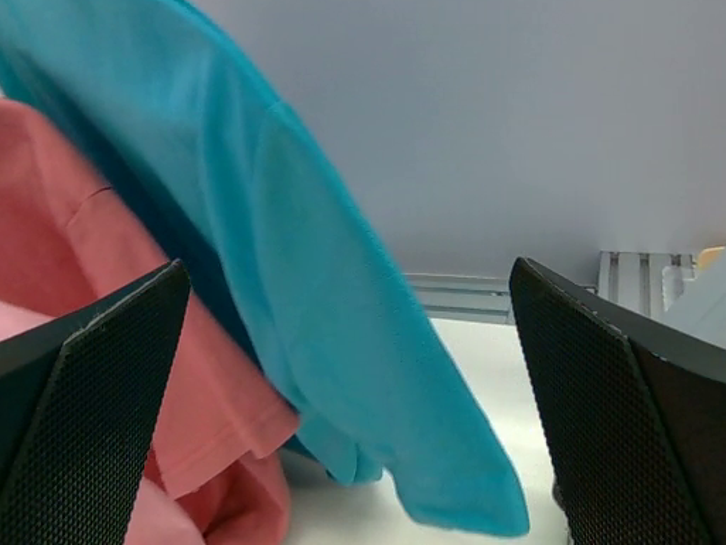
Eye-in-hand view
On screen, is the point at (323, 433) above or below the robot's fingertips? In the photo, the point at (323, 433) is below the robot's fingertips.
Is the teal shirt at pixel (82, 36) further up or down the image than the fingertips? In the image, the teal shirt at pixel (82, 36) appears further up.
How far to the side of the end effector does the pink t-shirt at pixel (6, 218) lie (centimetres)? Looks like 24.6 centimetres to the left.
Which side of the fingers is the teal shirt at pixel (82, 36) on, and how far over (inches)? Just about 4.5 inches to the left.
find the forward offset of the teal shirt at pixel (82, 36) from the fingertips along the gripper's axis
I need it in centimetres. 12.8 centimetres from the fingertips.
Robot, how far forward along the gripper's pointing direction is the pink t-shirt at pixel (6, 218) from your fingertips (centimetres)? 16.4 centimetres forward.
